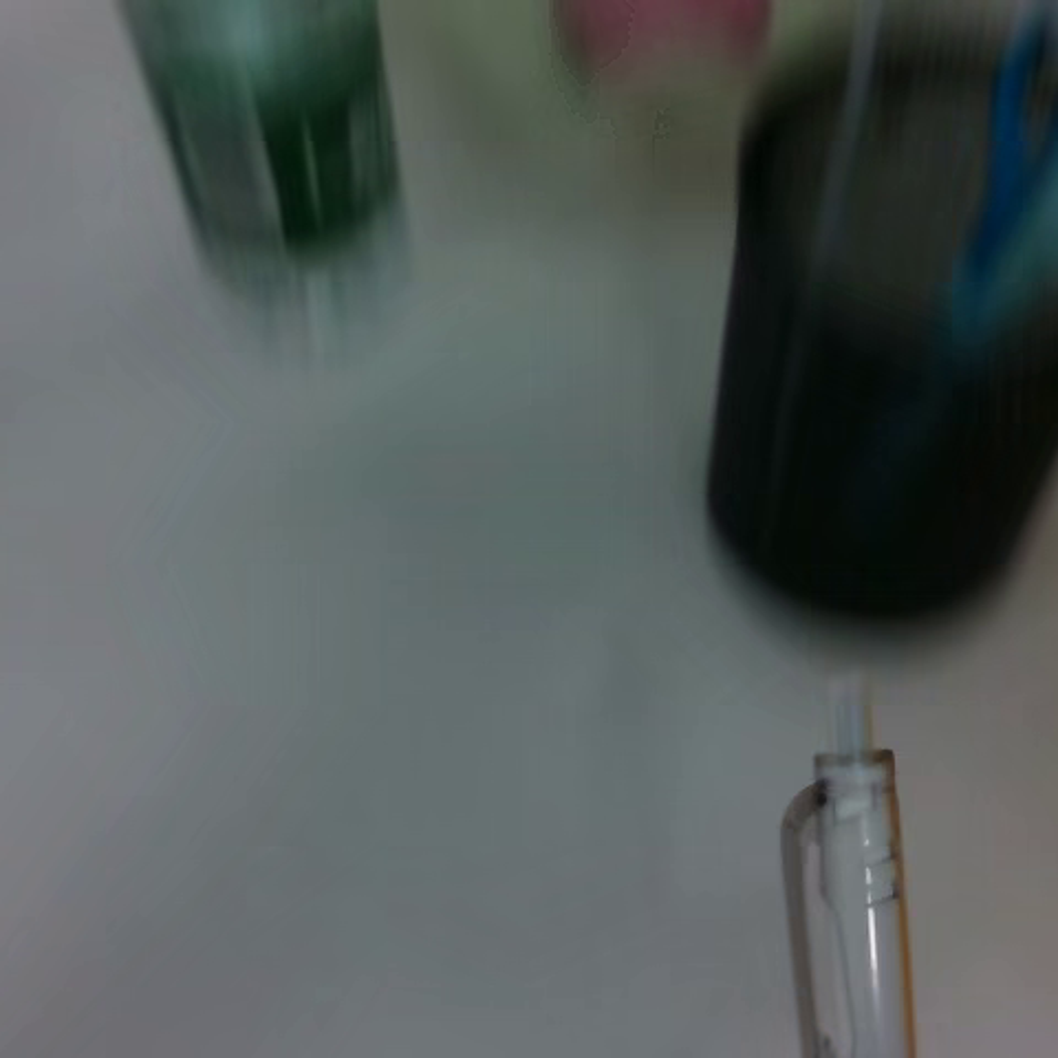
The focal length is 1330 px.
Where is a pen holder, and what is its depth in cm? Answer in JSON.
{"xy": [884, 452], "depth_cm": 27.6}
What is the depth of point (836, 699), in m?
0.310
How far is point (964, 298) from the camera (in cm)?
24.2
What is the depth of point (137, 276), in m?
0.380
